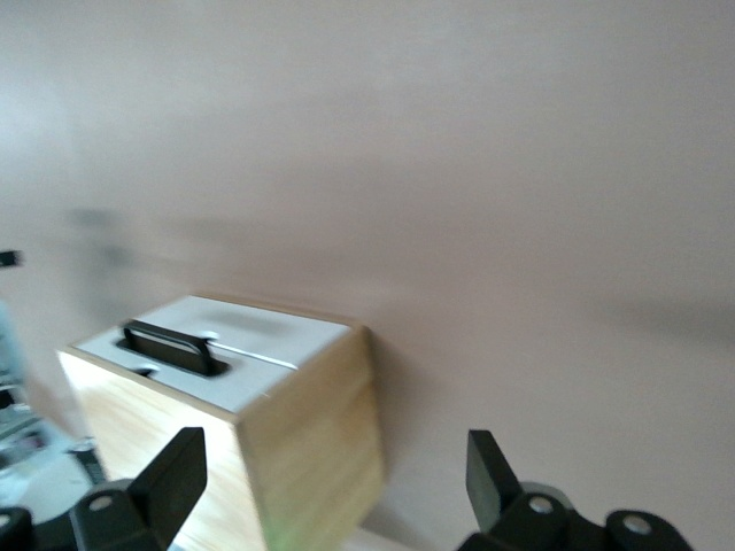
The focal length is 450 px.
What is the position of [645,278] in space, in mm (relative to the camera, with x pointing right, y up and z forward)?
(217, -1, 346)

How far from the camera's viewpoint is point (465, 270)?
1.421 ft

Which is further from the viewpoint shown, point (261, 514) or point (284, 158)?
point (284, 158)

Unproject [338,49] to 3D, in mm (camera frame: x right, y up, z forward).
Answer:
(-31, 221, 428)

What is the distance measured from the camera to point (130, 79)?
63.1 cm

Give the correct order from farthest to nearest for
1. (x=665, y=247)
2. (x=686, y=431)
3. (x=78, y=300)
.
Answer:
(x=78, y=300)
(x=686, y=431)
(x=665, y=247)

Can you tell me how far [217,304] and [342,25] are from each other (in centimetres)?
41.9

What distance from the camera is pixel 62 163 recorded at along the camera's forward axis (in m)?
0.833

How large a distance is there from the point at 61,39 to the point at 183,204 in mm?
339

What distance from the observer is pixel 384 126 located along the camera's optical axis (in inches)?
16.87

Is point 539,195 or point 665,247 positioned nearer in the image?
point 665,247

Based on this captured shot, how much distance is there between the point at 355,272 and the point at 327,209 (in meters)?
0.079

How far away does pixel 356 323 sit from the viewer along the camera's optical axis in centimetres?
54.1

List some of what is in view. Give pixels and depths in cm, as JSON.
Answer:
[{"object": "cabinet", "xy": [288, 441], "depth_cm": 44.6}, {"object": "handle", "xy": [172, 348], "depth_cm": 49.2}]

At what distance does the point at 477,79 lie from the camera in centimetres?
36.6

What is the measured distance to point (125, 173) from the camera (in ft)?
2.363

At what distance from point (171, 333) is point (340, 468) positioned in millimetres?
250

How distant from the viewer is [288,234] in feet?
1.824
